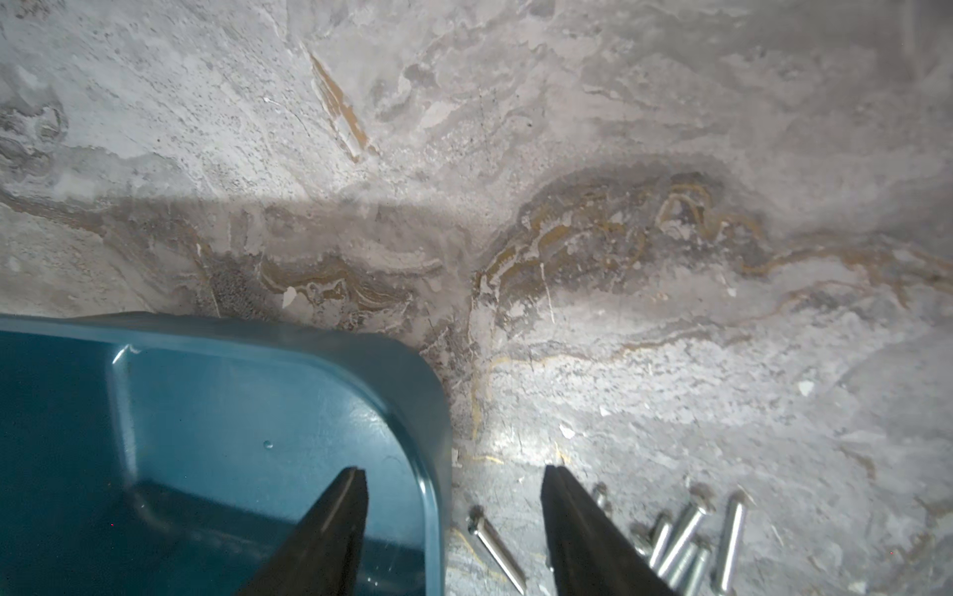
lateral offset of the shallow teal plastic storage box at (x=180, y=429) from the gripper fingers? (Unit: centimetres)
That's 18.1 cm to the left.
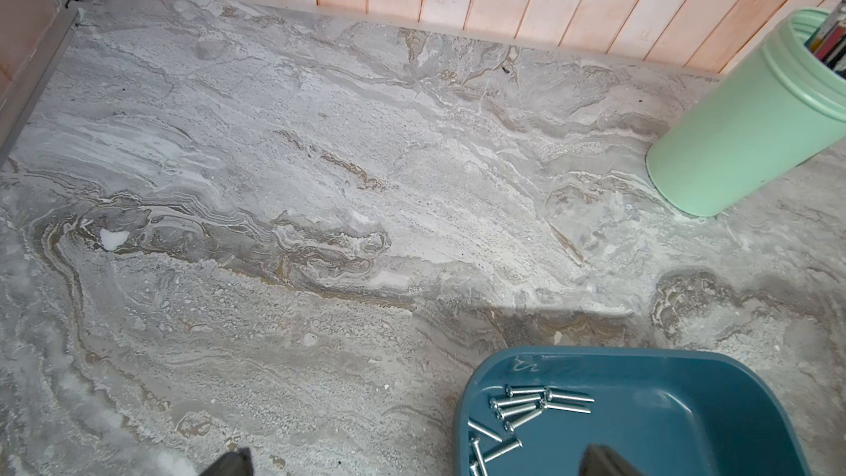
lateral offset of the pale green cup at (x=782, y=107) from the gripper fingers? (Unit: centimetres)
That's 30.3 cm to the right.
